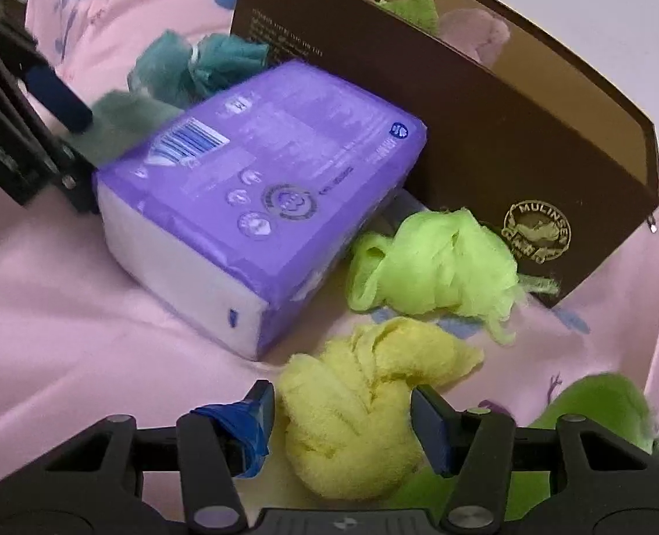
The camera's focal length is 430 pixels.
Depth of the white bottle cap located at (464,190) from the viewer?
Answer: I don't see the white bottle cap anywhere in the frame.
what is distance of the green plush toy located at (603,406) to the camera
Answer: roughly 5.5 inches
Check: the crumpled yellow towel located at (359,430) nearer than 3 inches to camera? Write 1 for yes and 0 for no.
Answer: 0
